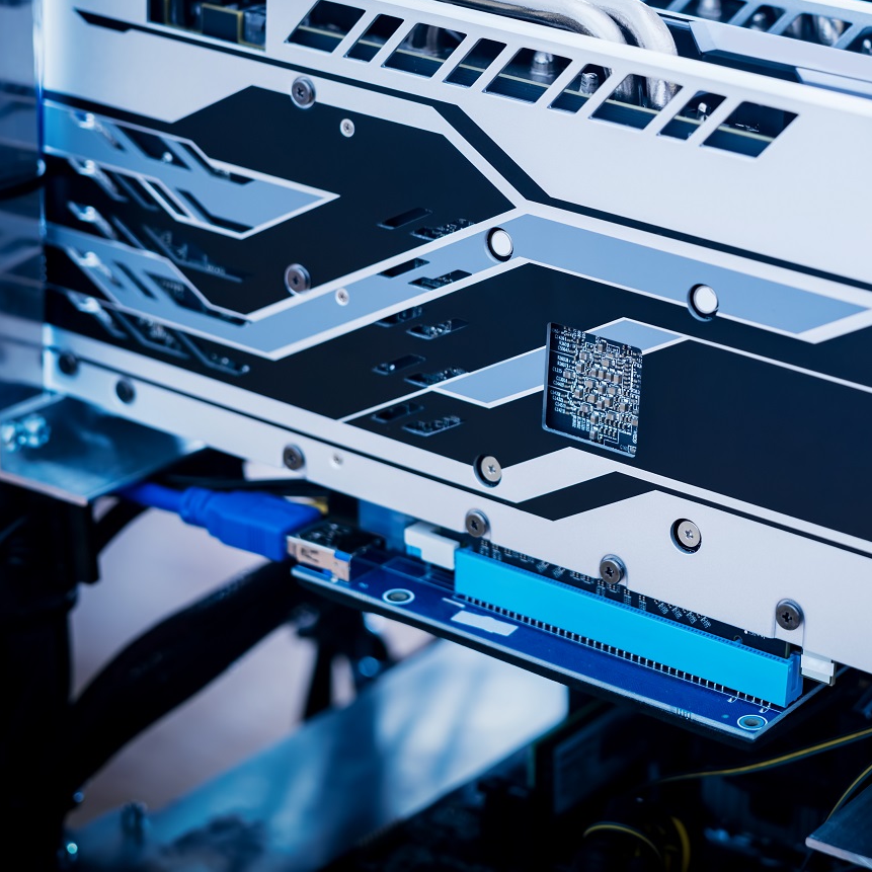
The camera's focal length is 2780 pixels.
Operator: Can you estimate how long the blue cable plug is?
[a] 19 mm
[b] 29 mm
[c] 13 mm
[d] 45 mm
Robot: d
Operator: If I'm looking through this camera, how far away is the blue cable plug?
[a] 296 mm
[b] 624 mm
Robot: b
